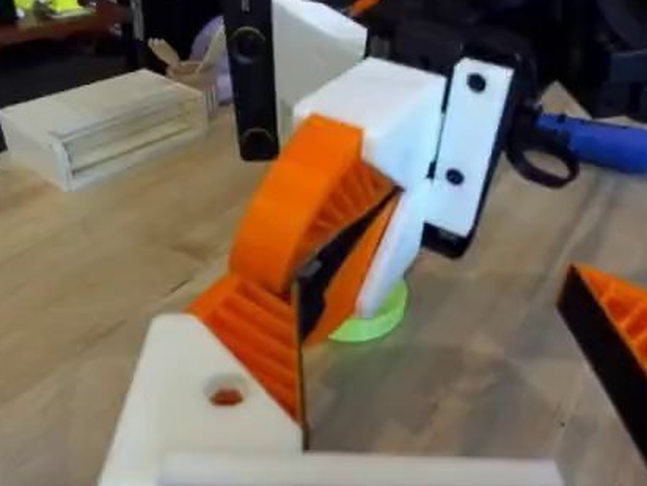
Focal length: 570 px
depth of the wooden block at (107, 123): 590 mm.
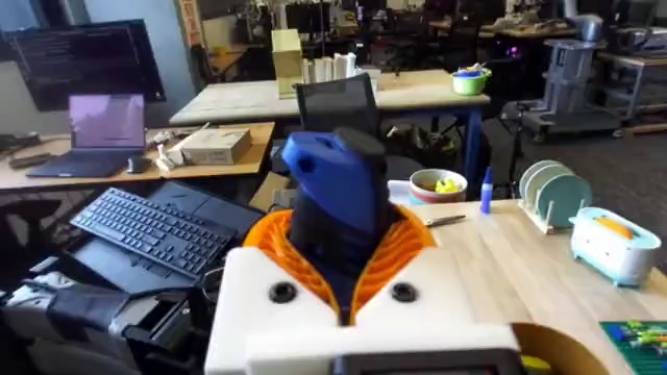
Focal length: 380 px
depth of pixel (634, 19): 4309 mm.
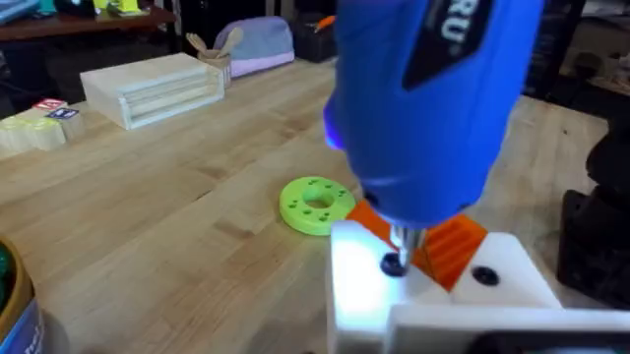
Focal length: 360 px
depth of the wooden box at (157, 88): 569 mm.
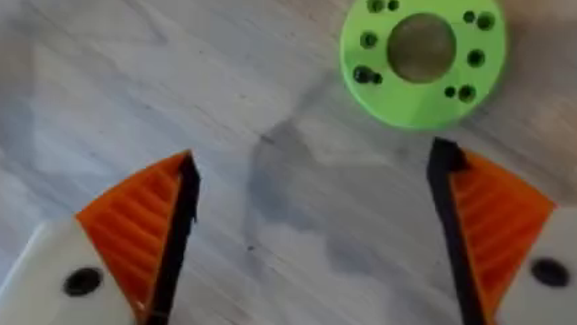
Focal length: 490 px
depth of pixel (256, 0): 309 mm.
